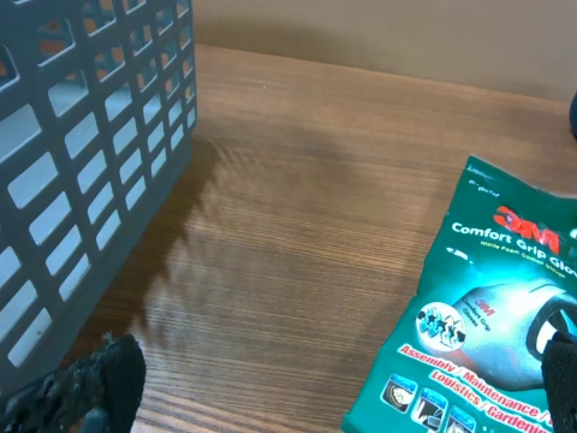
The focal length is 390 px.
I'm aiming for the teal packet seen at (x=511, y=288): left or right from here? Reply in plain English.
Relative to the gripper, the teal packet seen at (x=511, y=288) is on the right.
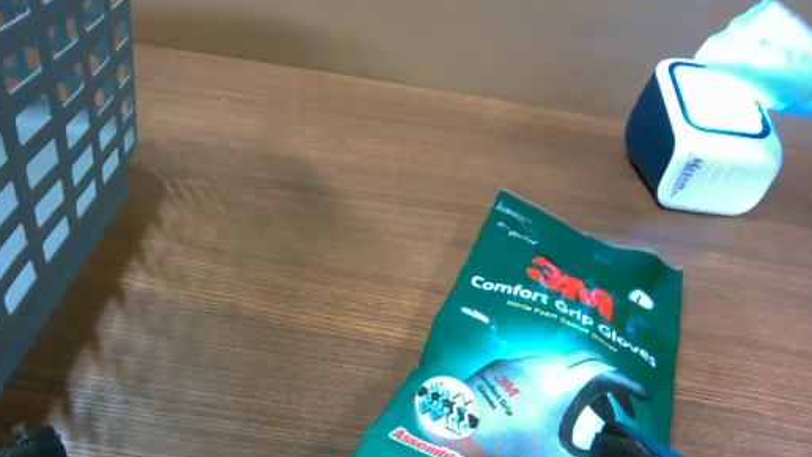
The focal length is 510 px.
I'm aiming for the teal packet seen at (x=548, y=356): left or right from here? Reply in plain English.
Relative to the gripper, the teal packet seen at (x=548, y=356) is on the right.
